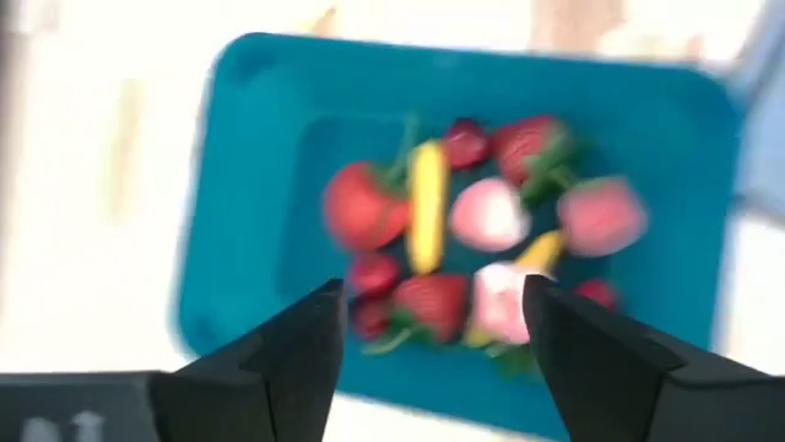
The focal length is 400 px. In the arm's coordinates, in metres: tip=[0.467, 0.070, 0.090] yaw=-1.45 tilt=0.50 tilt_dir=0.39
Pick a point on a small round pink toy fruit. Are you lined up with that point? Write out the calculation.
Small round pink toy fruit: pixel (601, 210)
Spot straight below the gripper: (442, 287)
Error right in the image ≈ 0.065 m
Error up in the image ≈ 0.031 m
Image right, in the arm's axes = (cos(yaw), sin(yaw)) = (cos(-1.45), sin(-1.45)) = (0.121, -0.993)
Image up, in the arm's axes = (-sin(yaw), cos(yaw)) = (0.993, 0.121)
Move = error right * image right + error up * image up = 0.065 * (0.121, -0.993) + 0.031 * (0.993, 0.121) = (0.039, -0.061) m
Target = tip + move = (0.467, 0.070) + (0.039, -0.061) = (0.506, 0.009) m
Distance to move = sqrt(0.039^2 + (-0.061)^2) = 0.072 m
Lined up (within 0.02 m)? 0.072 >= 0.02, so no
